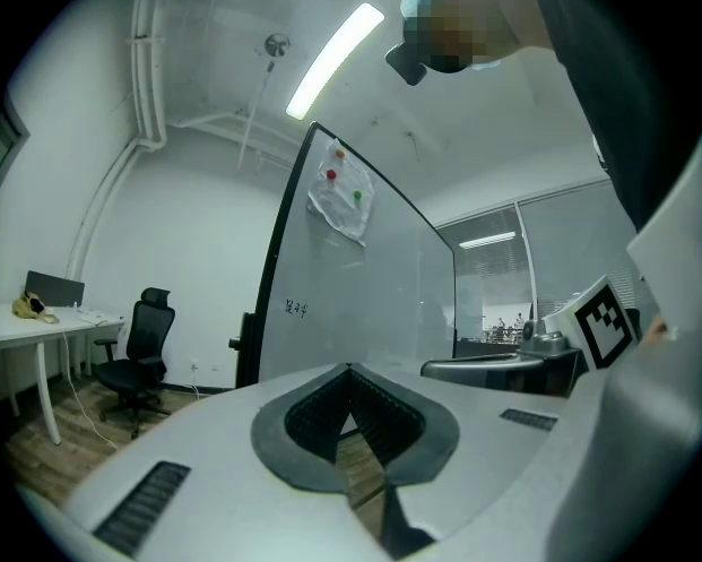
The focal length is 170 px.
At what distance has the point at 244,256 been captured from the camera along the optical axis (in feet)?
6.35

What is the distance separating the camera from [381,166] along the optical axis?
2525mm

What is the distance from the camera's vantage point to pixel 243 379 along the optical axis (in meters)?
0.24

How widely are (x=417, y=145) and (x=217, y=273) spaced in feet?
10.45

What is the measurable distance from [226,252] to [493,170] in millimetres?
3395

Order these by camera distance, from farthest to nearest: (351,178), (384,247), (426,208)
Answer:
(426,208), (384,247), (351,178)

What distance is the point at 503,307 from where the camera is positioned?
1303 millimetres

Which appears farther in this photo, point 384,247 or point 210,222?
point 210,222

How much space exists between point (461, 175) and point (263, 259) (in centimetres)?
284.6

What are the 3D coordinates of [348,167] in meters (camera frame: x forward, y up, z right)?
(0.479, 0.356, -0.007)

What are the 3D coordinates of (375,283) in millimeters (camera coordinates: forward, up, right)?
(508, -7, 75)

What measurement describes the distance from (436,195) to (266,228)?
2.38 meters

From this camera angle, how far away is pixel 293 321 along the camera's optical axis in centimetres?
32.8

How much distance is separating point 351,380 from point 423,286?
718 millimetres

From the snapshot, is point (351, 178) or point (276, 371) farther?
point (351, 178)

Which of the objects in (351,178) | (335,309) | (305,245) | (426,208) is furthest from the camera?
(426,208)

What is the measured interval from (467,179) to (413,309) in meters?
2.19

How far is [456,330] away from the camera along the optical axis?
41.04 inches

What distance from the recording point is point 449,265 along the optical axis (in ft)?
3.46

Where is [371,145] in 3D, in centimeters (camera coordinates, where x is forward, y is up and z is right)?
(215.5, 203.9, 30.3)

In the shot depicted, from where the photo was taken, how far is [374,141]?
6.864 feet

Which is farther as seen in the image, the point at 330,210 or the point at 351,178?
the point at 351,178

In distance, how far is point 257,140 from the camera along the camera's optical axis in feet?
5.88
